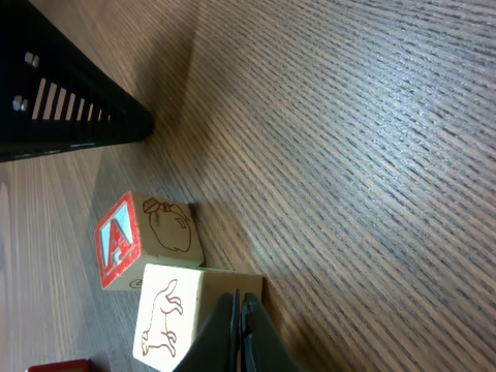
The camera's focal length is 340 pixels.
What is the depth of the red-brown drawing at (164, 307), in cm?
9.5
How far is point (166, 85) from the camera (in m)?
0.188
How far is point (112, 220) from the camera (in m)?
0.135
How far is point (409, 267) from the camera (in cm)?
8.5
